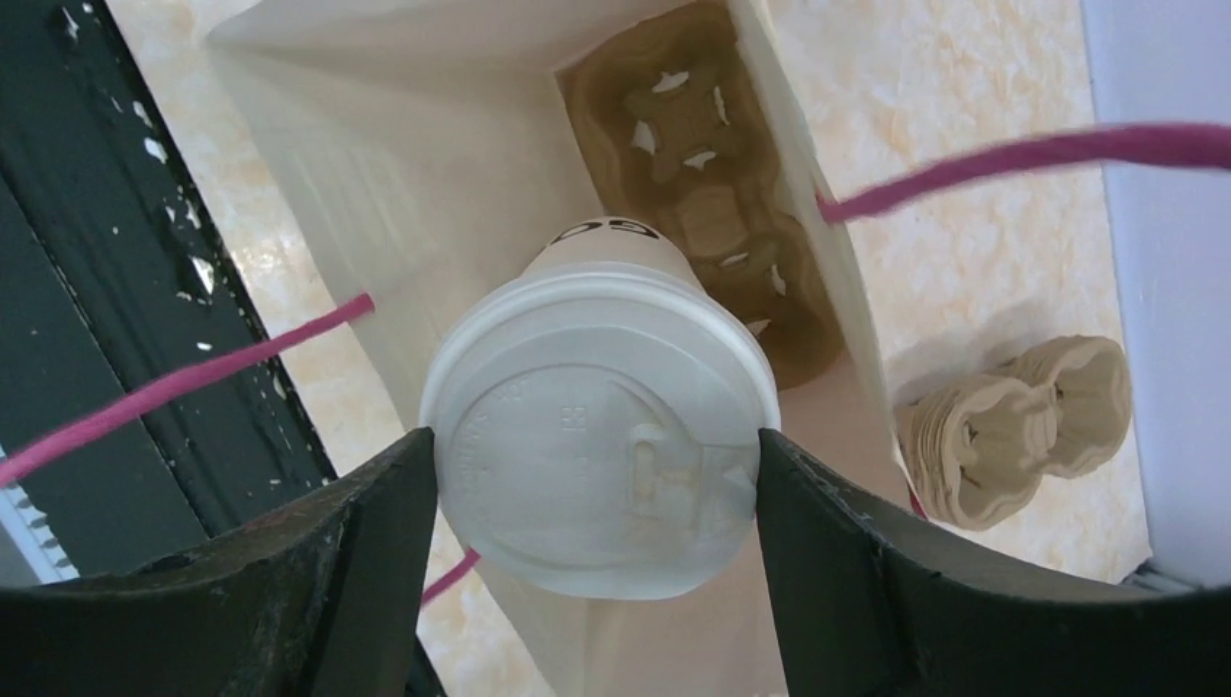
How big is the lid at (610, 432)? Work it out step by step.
True size ≈ 7.4 cm
Edges: (427, 384), (757, 471)
Apparent size = √((757 − 427)² + (471 − 384)²) = 341 px
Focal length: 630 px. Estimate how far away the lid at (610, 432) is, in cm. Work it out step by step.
Distance = focal length × true size / apparent size = 630 × 7.4 / 341 = 13.7 cm
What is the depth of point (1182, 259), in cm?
58.7
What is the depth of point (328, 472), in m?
0.343
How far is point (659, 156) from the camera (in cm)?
37.4
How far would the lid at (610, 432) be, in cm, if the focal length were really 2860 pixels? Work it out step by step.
Distance = focal length × true size / apparent size = 2860 × 7.4 / 341 = 62.1 cm
